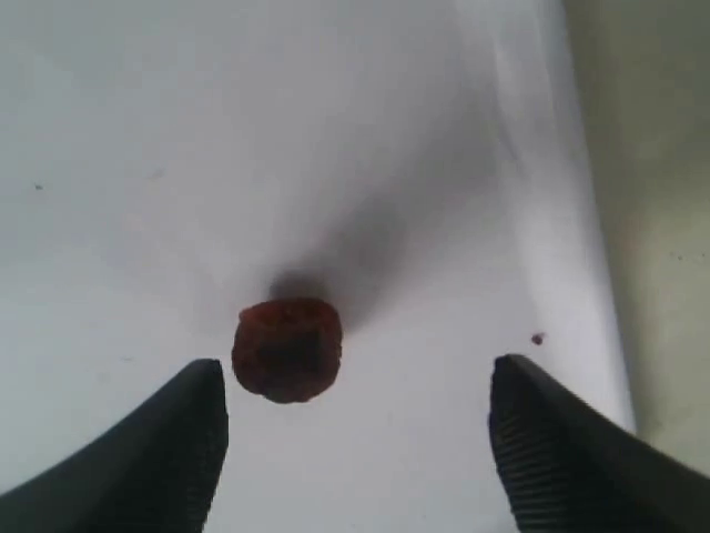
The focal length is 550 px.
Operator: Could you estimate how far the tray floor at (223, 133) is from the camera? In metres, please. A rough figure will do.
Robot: Depth: 0.12 m.
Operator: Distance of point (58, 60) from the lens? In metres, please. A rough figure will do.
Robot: It's 0.10 m away.
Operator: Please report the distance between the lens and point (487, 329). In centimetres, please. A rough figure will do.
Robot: I'd say 16 cm.
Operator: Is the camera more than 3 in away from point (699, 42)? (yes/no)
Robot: Yes
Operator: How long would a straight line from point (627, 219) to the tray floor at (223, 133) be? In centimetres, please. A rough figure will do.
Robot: It's about 12 cm.
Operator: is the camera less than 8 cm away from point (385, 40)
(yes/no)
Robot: No
